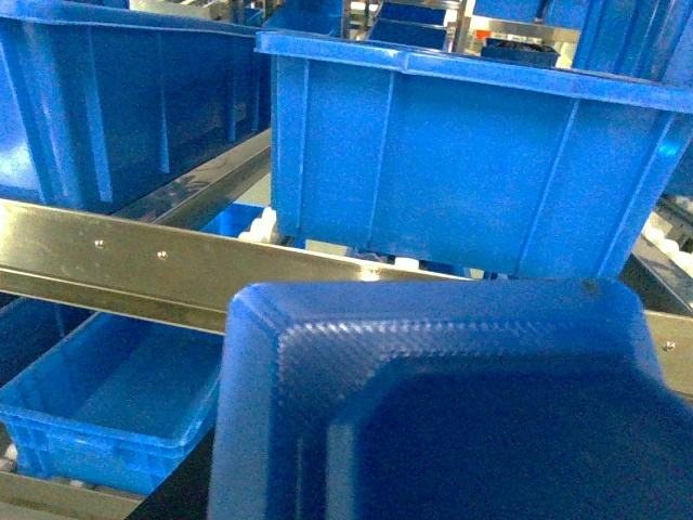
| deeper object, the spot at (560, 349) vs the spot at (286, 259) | spot at (286, 259) |
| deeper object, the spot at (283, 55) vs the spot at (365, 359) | spot at (283, 55) |
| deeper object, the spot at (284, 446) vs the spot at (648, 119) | spot at (648, 119) |
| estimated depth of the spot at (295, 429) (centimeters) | 6.3 |
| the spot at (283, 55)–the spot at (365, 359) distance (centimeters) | 32.3 |
